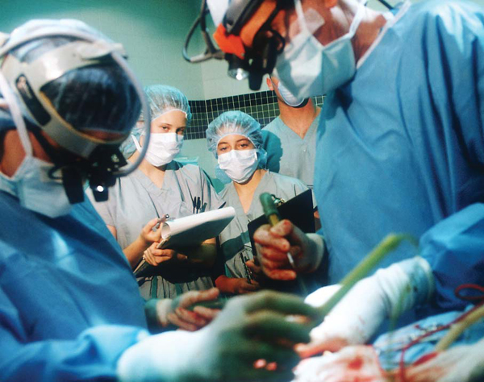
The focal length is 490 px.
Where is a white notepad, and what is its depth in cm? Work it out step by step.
Location: (194, 228)
Opposite edges: (157, 246), (235, 213)
Size in the image = sqrt((235 - 157)^2 + (246 - 213)^2) = 85 px
True size ≈ 25.1 cm
Depth = focal length * true size / size in the image = 490 * 25.1 / 85 = 144.7 cm
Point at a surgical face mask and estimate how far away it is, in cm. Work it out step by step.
Location: (161, 147)
Opposite edges: (139, 151), (182, 143)
Size in the image = sqrt((182 - 139)^2 + (151 - 143)^2) = 44 px
True size ≈ 16.4 cm
Depth = focal length * true size / size in the image = 490 * 16.4 / 44 = 182.6 cm
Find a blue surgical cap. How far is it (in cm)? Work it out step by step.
Location: (238, 129)
Opposite edges: (210, 123), (266, 152)
Size in the image = sqrt((266 - 210)^2 + (152 - 123)^2) = 63 px
True size ≈ 24.7 cm
Depth = focal length * true size / size in the image = 490 * 24.7 / 63 = 192.1 cm
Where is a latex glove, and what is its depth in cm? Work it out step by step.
Location: (369, 305)
Opposite edges: (298, 348), (430, 269)
Size in the image = sqrt((430 - 298)^2 + (348 - 269)^2) = 154 px
True size ≈ 27.4 cm
Depth = focal length * true size / size in the image = 490 * 27.4 / 154 = 87.2 cm
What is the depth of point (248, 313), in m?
0.77
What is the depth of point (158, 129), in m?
1.84
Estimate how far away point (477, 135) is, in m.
0.92
